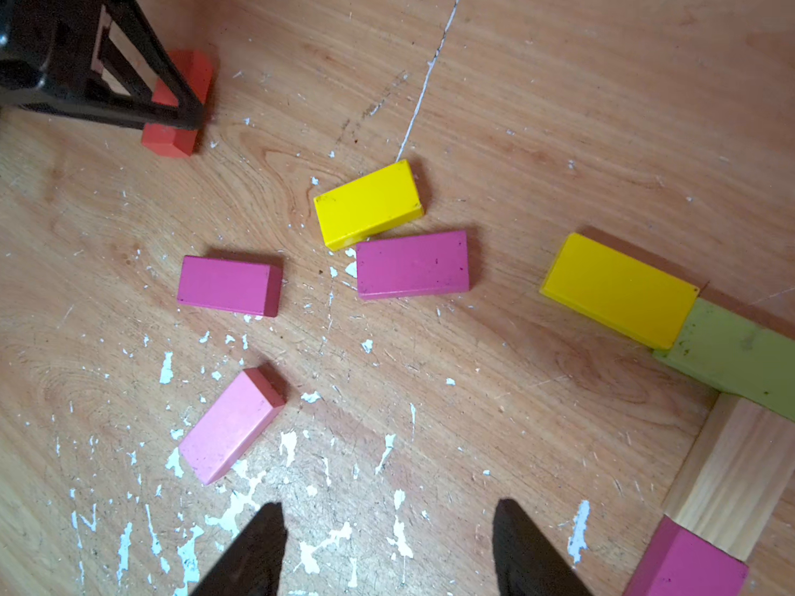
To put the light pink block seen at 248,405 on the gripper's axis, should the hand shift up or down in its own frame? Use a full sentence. In the gripper frame, pointing straight at the light pink block seen at 248,405 requires the gripper to move down.
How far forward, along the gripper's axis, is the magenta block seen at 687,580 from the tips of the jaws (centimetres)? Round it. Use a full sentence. Projected onto the approach axis, the distance from the fingertips to the magenta block seen at 687,580 comes to 3 cm.
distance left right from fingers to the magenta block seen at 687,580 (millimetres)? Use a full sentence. Lining my fingers up with the magenta block seen at 687,580 takes a sideways move of 130 mm to the right.
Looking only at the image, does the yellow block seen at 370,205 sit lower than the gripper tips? No.
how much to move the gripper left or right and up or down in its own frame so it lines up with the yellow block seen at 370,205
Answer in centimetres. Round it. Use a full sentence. To center the yellow block seen at 370,205 on the tool axis, the gripper moves 1 cm to the left and 5 cm up.
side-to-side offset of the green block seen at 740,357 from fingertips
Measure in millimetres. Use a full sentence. Laterally, the green block seen at 740,357 lies away from the gripper tips by 154 mm to the right.
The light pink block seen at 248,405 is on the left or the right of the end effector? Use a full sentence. In this image, the light pink block seen at 248,405 sits on the gripper's left.
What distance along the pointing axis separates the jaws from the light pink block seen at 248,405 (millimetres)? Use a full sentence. The gripper's remaining advance to be level with the light pink block seen at 248,405 is 105 mm.
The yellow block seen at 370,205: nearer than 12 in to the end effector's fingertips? Yes
